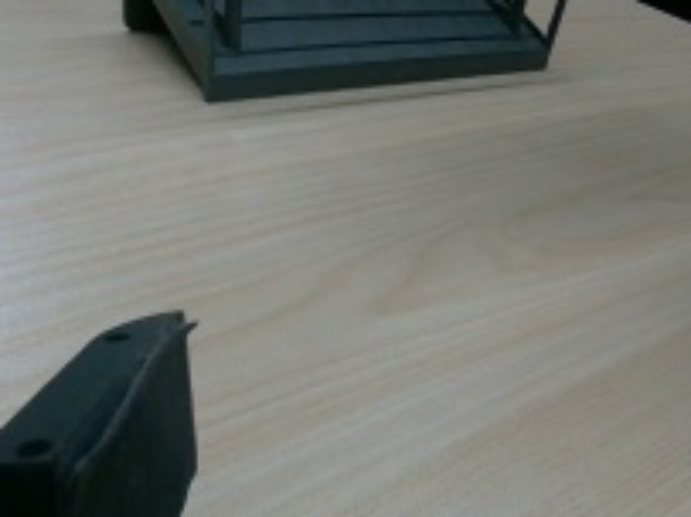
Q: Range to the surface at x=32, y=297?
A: Depth: 8.4in.
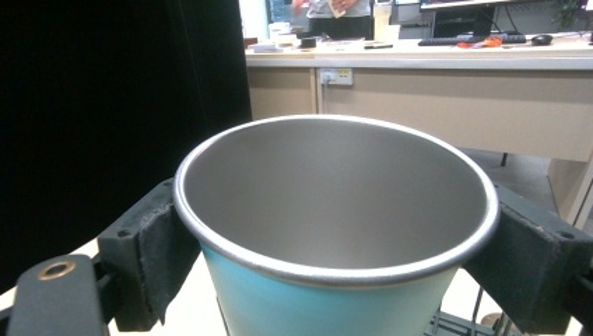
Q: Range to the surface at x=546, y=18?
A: Depth: 106.3in.
